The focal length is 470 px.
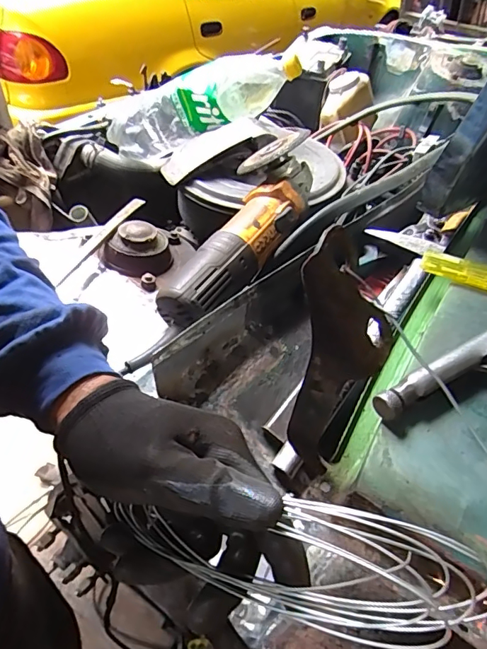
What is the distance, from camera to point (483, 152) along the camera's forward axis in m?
0.366

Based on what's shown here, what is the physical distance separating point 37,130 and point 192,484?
74.8 cm

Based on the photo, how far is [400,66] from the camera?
1295 mm

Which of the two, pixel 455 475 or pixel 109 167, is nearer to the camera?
pixel 455 475

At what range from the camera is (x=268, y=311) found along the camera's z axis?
0.471m

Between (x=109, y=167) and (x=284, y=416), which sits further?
(x=109, y=167)

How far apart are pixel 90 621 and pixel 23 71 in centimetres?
211.2

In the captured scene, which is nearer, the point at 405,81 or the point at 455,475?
the point at 455,475

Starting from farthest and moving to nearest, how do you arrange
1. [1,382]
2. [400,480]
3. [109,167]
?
[109,167]
[1,382]
[400,480]

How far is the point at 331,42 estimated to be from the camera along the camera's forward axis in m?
1.287

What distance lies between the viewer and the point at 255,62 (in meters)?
0.687

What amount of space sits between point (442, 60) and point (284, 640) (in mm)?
1283

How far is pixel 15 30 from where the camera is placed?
6.367ft

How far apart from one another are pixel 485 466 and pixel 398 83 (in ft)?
4.429

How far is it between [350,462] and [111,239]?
0.339 m

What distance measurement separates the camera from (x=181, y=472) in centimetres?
23.4

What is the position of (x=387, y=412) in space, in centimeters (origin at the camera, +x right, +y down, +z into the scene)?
(8.6, 5.3, 28.2)

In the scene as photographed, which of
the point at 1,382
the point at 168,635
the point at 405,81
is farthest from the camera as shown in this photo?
the point at 405,81

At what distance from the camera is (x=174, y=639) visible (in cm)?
108.4

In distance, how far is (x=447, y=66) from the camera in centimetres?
112.2

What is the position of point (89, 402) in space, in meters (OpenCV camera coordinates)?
(-0.088, 0.045, 0.270)

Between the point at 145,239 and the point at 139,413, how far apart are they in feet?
0.919

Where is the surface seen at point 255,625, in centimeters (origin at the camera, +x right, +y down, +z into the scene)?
(0.9, 21.7, 33.8)
